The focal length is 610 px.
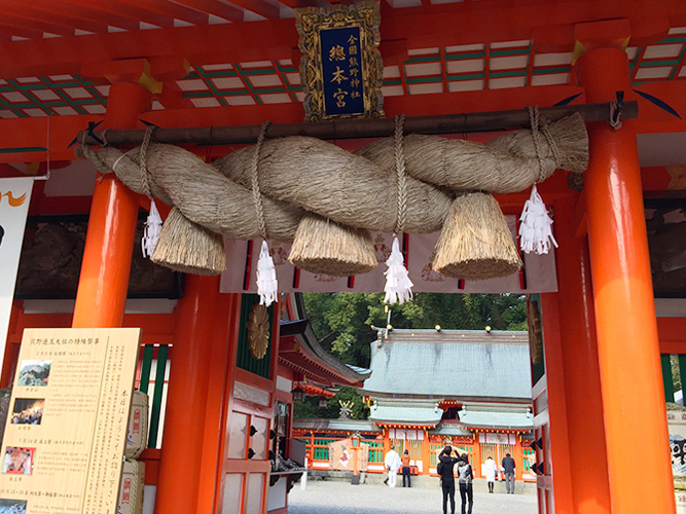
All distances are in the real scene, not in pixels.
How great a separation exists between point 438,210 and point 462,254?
14.0 inches

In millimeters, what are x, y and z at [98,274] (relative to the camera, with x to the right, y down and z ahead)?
(-1449, 107, 3580)

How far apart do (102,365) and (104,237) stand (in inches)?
34.3

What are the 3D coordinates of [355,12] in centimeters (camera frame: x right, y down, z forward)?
(7, -139, 349)

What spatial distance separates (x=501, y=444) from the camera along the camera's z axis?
18.8 meters

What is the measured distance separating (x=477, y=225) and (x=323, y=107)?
4.24 ft

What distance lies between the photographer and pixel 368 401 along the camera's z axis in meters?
21.0

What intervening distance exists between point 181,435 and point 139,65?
10.1ft

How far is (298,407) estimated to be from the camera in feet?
82.1

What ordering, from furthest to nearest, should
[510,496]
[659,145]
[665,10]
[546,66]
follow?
1. [510,496]
2. [659,145]
3. [546,66]
4. [665,10]

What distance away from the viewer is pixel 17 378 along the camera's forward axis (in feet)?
10.8

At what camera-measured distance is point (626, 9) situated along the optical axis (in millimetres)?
3562

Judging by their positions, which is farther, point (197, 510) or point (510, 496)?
point (510, 496)

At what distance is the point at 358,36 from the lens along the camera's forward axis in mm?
3535

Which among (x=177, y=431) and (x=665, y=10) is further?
(x=177, y=431)

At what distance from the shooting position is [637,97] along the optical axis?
3693 mm

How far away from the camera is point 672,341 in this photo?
5.21 meters

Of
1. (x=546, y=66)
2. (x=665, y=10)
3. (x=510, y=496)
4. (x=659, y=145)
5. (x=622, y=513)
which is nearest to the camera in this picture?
(x=622, y=513)

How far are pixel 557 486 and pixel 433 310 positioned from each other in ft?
85.0

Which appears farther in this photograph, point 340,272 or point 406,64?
point 406,64

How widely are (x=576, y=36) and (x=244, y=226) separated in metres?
2.22

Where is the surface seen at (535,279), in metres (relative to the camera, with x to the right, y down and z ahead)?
(1.62, 0.19, 5.26)

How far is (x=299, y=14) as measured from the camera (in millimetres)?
3546
